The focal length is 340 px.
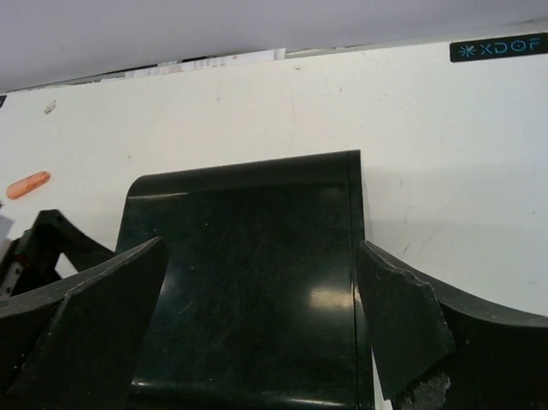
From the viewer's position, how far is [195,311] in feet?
0.723

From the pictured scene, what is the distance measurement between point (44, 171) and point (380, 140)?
566mm

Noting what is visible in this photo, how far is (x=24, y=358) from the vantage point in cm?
6.4

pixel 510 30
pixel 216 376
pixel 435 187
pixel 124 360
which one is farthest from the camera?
pixel 510 30

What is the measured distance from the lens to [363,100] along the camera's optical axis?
455 millimetres

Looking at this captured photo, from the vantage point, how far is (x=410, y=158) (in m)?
0.406

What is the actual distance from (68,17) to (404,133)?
1.875 feet

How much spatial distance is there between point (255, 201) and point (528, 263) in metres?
0.288

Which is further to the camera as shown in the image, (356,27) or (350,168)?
(356,27)

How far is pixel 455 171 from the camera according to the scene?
383 millimetres

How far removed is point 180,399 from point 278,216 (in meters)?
0.130

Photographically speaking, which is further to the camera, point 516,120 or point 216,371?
point 516,120

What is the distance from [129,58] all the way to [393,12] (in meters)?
0.473

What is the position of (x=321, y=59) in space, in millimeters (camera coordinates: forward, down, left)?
(504, -218, -71)

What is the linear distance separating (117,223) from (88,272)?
0.444 m

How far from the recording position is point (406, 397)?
0.093 metres

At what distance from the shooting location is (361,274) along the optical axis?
0.461 feet

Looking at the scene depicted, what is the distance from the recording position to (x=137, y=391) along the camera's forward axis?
21.3cm

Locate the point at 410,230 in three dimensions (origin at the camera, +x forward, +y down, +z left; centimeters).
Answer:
(37.5, 2.8, -15.2)

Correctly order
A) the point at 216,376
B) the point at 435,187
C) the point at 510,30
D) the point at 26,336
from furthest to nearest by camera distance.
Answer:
the point at 510,30, the point at 435,187, the point at 216,376, the point at 26,336

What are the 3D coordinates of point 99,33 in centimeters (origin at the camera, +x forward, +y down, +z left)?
(58.5, -30.1, 30.5)

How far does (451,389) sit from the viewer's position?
7.1cm

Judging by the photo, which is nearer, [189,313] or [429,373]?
[429,373]
